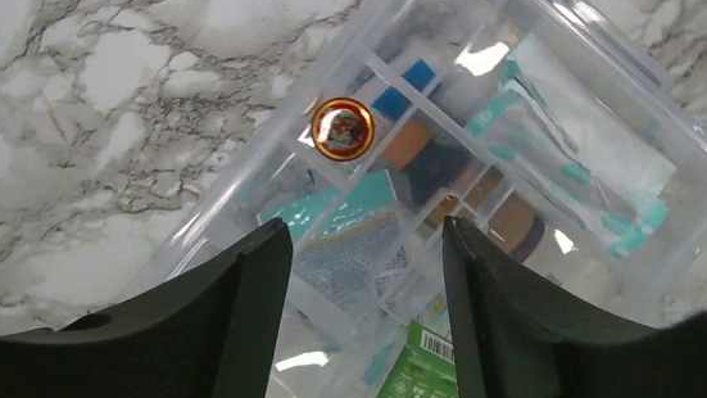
Q: How far in front of the end effector tip, along its axis, is the medicine kit located at (480, 95)? I need it in centimetres. Format: JSON
A: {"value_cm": 6.6}
Q: For the medicine kit located at (480, 95), what's the left/right correction for the gripper? I need it in centimetres. Format: JSON Use signs: + is right.
A: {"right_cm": 4.4}
